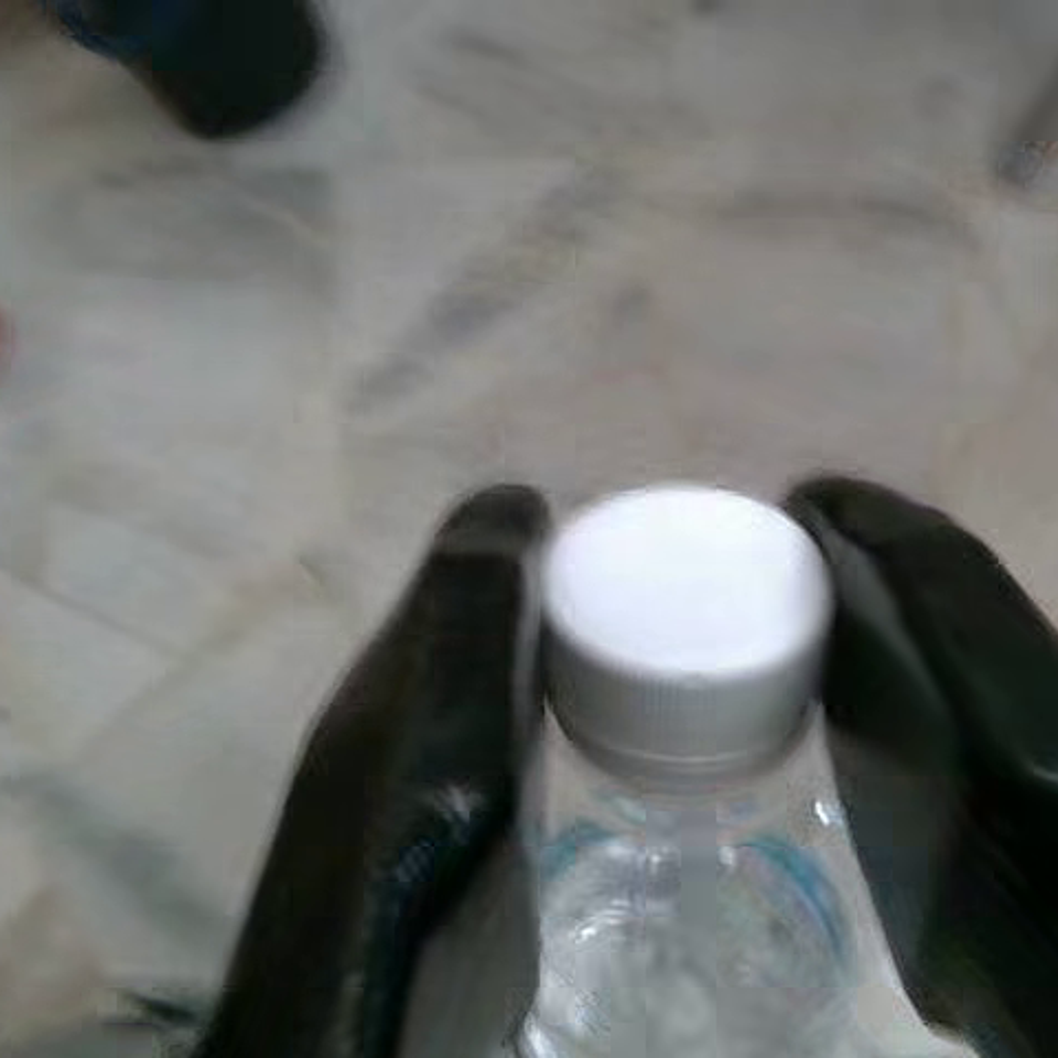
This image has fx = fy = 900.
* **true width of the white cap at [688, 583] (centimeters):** 2.4
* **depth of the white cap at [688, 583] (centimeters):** 8.0
